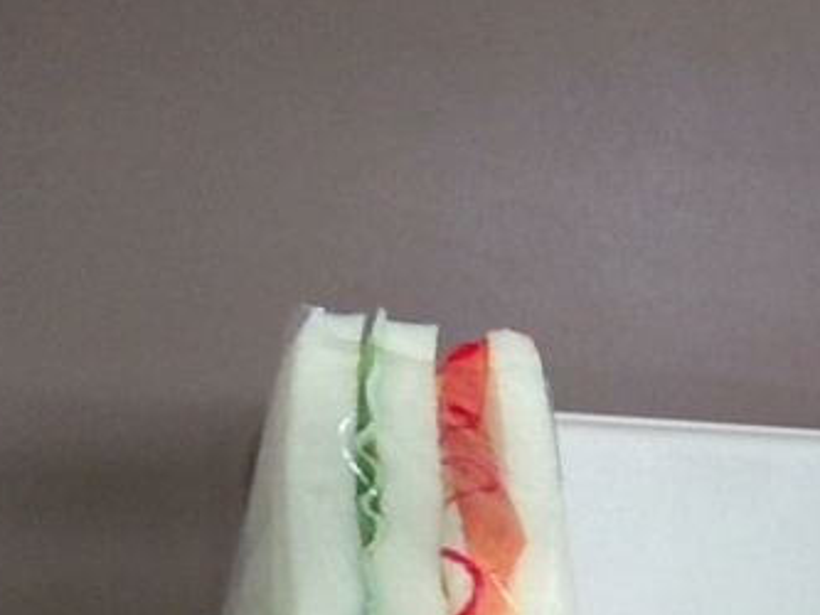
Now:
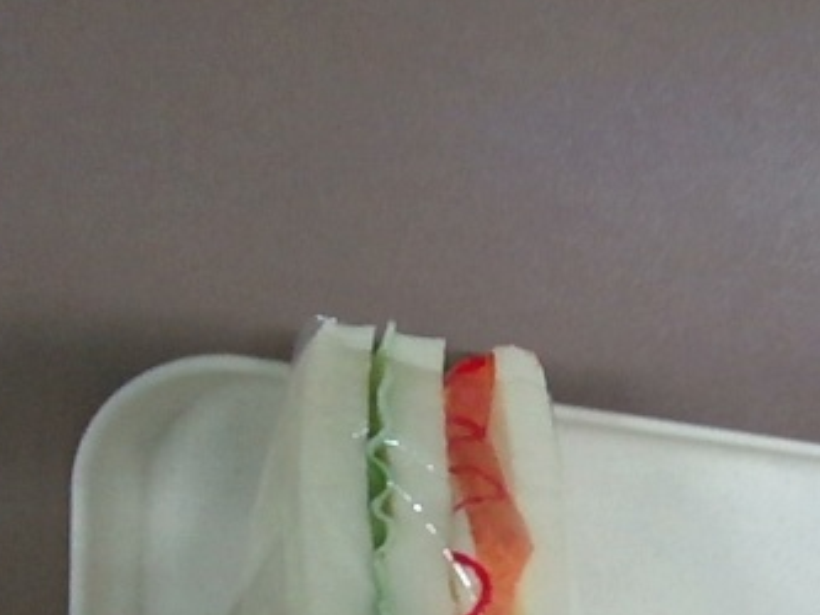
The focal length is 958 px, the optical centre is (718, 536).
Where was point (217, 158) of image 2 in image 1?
[324, 291]
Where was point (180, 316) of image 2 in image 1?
hidden
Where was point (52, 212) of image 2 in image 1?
[238, 327]
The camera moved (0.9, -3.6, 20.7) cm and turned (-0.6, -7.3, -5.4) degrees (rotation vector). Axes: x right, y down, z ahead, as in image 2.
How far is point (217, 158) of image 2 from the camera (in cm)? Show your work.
In image 1: (324, 291)
Lens distortion: small
With the camera's turn undone = (324, 291) rotated by (0.6, 7.3, 5.4) degrees = (483, 261)
Shift in x = 483 - 217 = 266 px
Pixels from centre = 483 - 718 = -235 px
Depth = (focal length · move right - pixels from centre · move ahead) / shift = (958 · 0.9 - (-235) · 20.7) / 266 = (862.2 - (-4864.5)) / 266 = 5726.7 / 266 = 21.5 cm
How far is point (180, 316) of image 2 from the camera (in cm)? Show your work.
In image 1: hidden, so can't triangulate
Estimated depth ≈ 22.3 cm
